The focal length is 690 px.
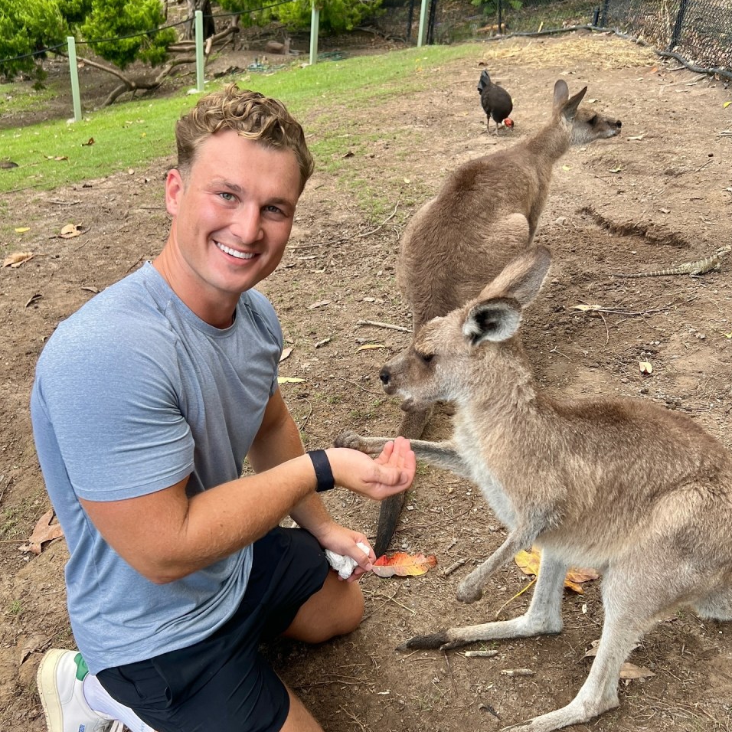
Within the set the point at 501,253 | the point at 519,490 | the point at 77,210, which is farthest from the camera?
the point at 77,210

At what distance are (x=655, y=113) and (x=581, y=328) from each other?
4.18 metres

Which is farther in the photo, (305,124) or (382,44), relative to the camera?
(382,44)

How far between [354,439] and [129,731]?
1.16 m

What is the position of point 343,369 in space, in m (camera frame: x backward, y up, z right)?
(-3.78, -0.02, -0.12)

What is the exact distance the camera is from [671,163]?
575 centimetres

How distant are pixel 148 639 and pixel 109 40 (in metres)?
13.3

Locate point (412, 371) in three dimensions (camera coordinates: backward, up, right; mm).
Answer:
(-2453, -21, 165)

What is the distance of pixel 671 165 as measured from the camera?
5714 millimetres

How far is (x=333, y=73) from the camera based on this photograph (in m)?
11.4

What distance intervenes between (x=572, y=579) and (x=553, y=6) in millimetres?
13545

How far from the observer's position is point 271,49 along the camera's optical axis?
1704cm

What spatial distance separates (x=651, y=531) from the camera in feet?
6.62

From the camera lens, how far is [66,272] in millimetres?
4845

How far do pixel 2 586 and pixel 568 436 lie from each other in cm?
217

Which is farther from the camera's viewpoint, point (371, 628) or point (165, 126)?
point (165, 126)

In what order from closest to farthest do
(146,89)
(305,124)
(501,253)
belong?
(501,253), (305,124), (146,89)

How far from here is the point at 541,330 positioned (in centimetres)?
404

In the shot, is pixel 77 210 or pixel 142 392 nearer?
pixel 142 392

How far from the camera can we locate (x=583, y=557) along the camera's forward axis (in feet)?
7.18

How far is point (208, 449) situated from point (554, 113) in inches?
176

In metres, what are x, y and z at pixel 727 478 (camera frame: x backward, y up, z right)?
(-2.05, -0.33, 1.08)

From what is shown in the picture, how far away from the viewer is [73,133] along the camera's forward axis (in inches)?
372
